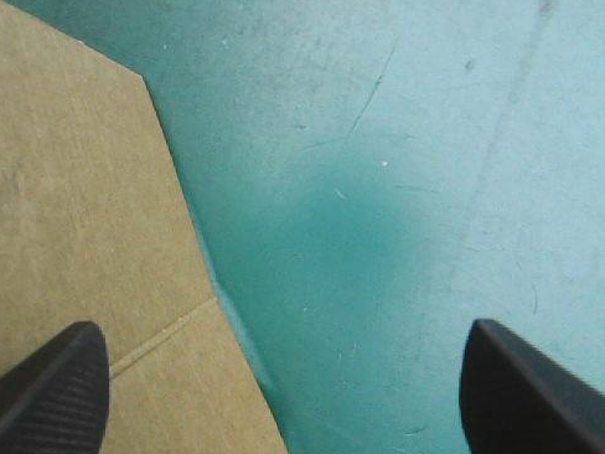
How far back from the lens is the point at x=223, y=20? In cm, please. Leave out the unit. 26
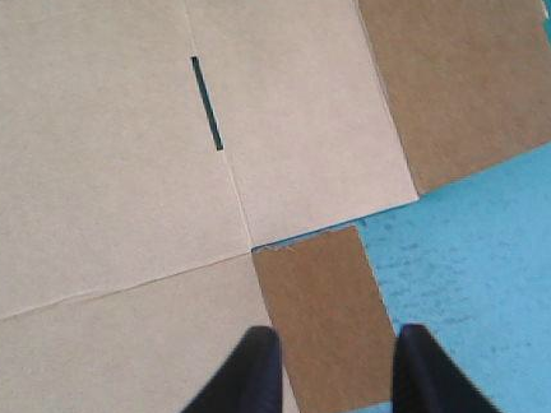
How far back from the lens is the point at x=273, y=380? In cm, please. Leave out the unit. 10
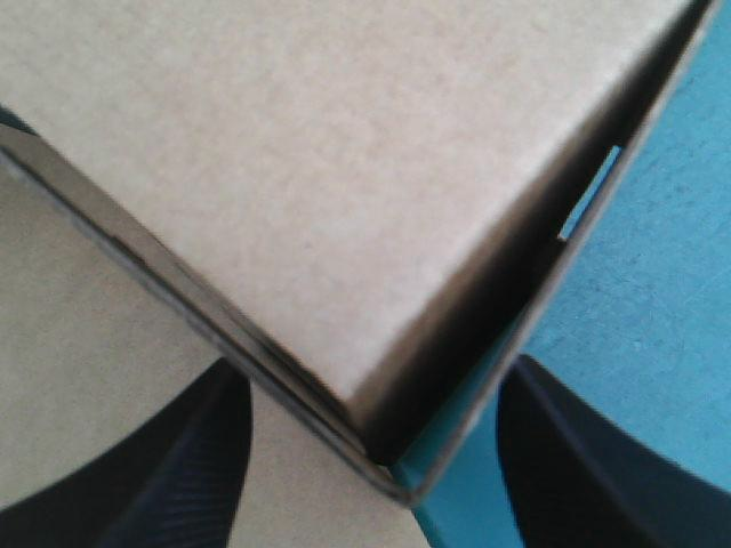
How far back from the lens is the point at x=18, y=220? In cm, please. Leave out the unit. 31
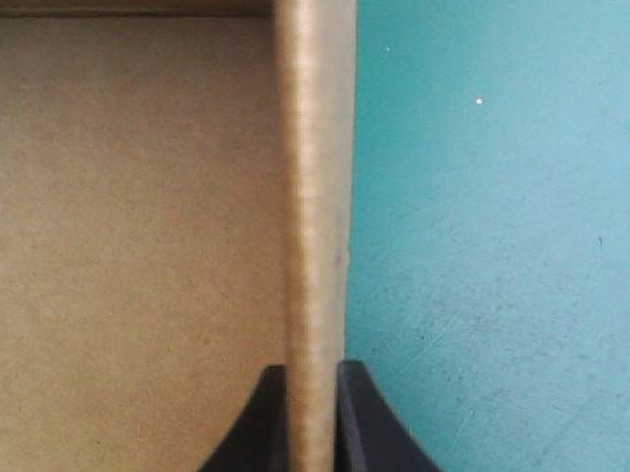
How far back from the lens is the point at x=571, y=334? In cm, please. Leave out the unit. 37
